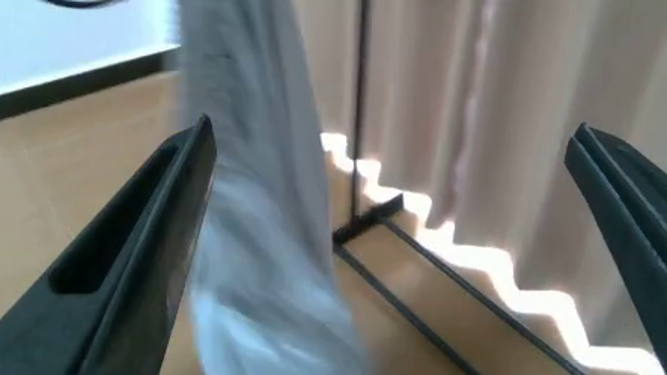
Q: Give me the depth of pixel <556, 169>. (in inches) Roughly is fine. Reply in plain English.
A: 36 inches or so.
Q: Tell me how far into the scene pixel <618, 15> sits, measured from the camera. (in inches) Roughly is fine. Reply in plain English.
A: Roughly 28 inches.
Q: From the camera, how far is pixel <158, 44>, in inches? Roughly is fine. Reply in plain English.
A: Roughly 80 inches from the viewpoint.
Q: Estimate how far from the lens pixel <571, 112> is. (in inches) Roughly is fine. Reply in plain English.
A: It's about 33 inches away.
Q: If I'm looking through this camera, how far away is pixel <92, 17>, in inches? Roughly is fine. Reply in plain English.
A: I'd say 72 inches.
